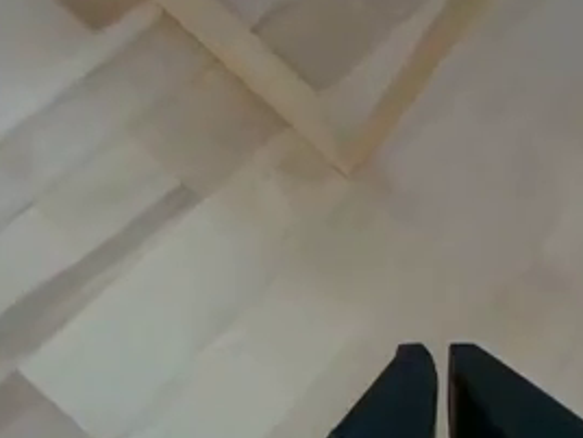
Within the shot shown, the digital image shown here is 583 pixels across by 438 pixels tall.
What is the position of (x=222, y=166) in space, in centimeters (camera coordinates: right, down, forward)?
(-3.1, -2.4, 34.0)

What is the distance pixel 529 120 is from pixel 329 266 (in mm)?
157

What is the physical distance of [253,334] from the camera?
1.030ft

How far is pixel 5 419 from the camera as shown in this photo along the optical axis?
278mm

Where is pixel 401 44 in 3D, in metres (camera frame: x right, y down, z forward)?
(0.062, -0.097, 0.394)

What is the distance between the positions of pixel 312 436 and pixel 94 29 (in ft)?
0.705

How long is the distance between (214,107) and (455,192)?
0.430ft

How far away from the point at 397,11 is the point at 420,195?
0.113m

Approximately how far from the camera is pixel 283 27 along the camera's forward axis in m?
0.379

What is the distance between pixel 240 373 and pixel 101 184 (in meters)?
0.104

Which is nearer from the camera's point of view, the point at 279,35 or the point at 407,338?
the point at 407,338

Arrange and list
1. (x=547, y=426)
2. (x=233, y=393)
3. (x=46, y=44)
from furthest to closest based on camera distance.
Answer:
(x=46, y=44), (x=233, y=393), (x=547, y=426)

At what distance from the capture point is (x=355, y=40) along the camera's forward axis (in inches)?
15.25

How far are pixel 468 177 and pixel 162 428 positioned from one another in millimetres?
201

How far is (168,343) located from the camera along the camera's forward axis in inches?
11.95

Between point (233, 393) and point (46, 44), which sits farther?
point (46, 44)

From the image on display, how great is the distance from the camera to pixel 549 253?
0.368 meters

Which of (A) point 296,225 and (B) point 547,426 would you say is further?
(A) point 296,225

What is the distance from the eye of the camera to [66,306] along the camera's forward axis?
11.79 inches

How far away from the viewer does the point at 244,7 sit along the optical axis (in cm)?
37.7

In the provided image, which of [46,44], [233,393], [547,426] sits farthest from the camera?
[46,44]

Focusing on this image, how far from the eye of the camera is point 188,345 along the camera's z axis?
0.305 m

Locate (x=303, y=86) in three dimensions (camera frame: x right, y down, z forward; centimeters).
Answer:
(0.7, -6.8, 36.7)
